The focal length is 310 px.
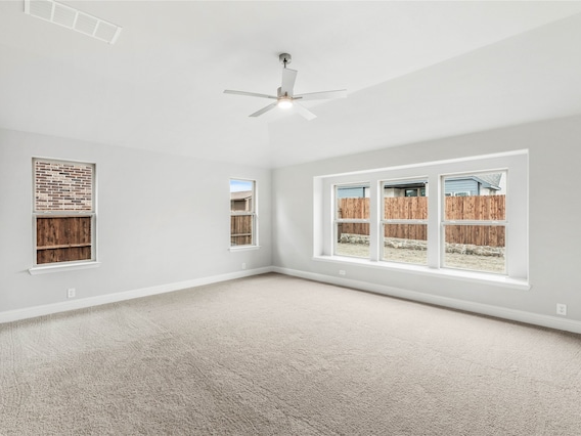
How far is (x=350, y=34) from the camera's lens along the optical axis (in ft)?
9.02

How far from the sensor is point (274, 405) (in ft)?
7.16

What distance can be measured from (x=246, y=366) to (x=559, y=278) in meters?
3.65

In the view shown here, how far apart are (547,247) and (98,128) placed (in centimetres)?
599

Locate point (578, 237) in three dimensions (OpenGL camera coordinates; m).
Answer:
(3.21, -0.22, -3.39)

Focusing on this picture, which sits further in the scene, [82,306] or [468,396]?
[82,306]

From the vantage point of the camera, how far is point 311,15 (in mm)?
2516

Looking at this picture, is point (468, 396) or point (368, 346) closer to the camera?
point (468, 396)

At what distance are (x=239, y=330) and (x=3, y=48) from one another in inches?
145

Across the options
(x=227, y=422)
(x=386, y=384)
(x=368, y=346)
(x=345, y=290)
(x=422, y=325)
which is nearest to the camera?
(x=227, y=422)

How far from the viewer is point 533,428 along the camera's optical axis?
6.32 feet

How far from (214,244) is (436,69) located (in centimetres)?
458

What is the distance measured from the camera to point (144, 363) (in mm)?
2804

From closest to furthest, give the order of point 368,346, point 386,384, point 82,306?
point 386,384, point 368,346, point 82,306

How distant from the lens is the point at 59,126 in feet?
13.3

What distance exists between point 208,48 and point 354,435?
11.2 ft

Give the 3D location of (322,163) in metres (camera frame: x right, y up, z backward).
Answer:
(0.64, 1.09, -6.07)

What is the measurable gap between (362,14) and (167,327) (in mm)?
3823

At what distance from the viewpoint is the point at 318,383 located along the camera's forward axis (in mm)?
2459

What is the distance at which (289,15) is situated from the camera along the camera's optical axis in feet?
8.25

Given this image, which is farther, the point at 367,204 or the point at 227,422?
the point at 367,204

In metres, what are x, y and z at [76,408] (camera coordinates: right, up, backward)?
(-1.51, -1.34, -2.16)

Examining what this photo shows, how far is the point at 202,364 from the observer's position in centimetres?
278
